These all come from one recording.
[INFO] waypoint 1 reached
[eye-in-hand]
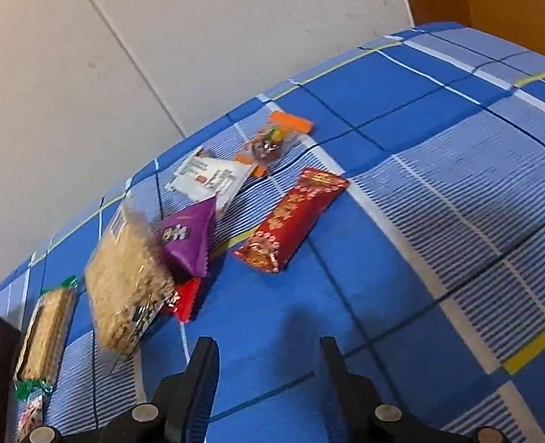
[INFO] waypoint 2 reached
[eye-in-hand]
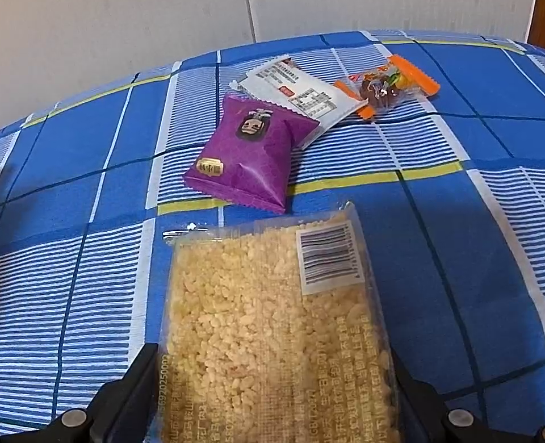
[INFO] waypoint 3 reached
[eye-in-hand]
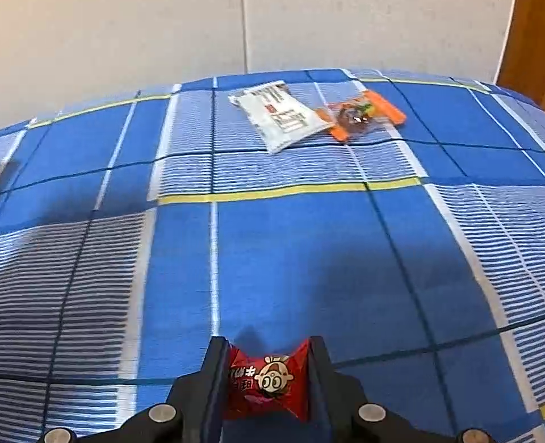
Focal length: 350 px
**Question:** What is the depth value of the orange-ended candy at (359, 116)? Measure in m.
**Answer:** 0.242 m or so.

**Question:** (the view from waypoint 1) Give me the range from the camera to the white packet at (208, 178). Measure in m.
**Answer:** 0.278 m from the camera.

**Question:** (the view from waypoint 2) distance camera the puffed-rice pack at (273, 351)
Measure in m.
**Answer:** That's 0.097 m.

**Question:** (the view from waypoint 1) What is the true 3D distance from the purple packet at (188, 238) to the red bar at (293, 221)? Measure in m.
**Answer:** roughly 0.066 m

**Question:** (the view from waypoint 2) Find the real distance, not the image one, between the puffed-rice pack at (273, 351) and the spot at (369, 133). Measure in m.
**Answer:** I'd say 0.143 m.

